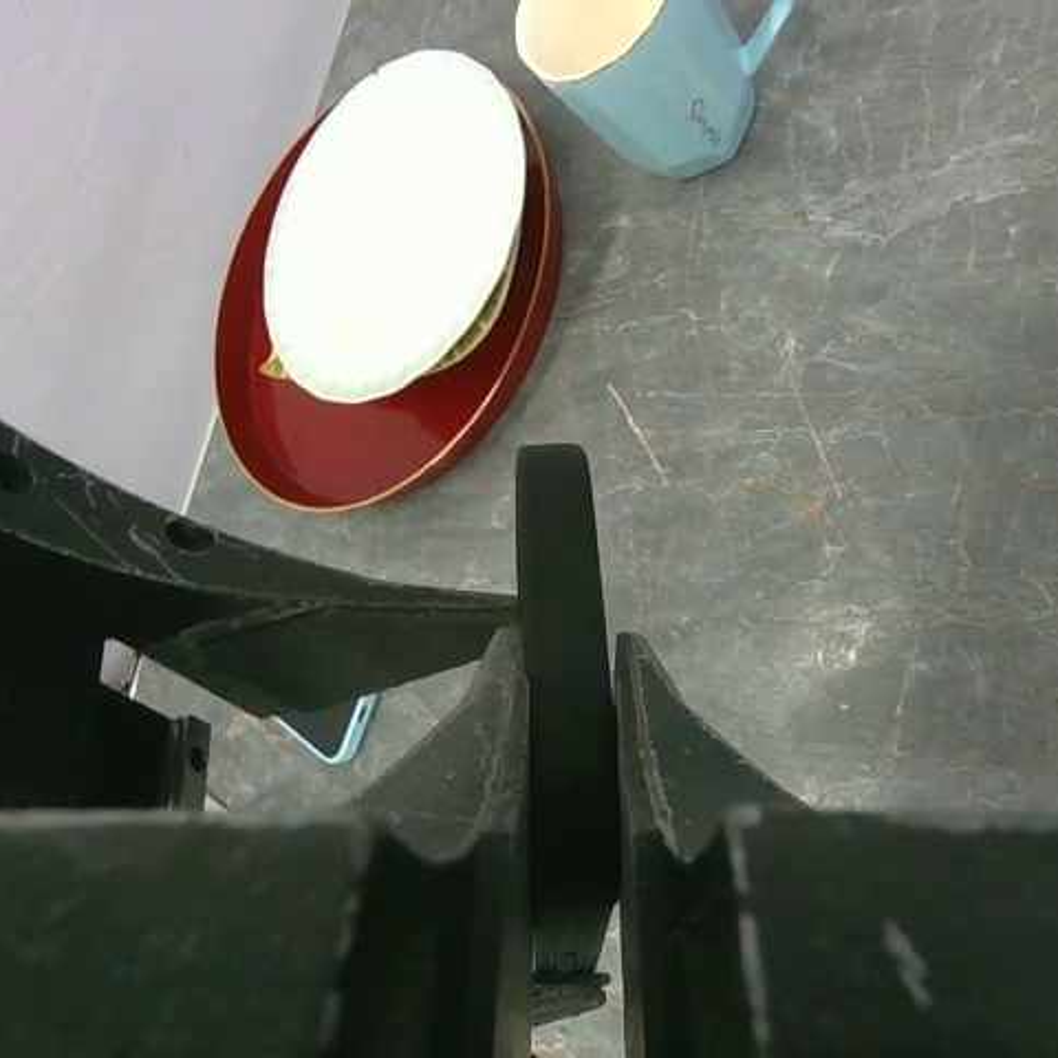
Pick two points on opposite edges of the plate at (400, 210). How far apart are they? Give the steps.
Physical size ~ 20.4 cm
Edges: (304, 386), (485, 68)
Size in the image = sqrt((485 - 304)**2 + (386 - 68)**2) = 366 px
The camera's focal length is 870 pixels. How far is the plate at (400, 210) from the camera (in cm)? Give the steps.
Distance = focal length * physical size / size in the image = 870 * 20.4 / 366 = 48.5 cm
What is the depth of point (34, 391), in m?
0.620
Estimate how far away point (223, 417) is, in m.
0.601
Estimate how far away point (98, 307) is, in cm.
63.9
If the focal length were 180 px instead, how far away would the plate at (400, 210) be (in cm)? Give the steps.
Distance = focal length * physical size / size in the image = 180 * 20.4 / 366 = 10.0 cm
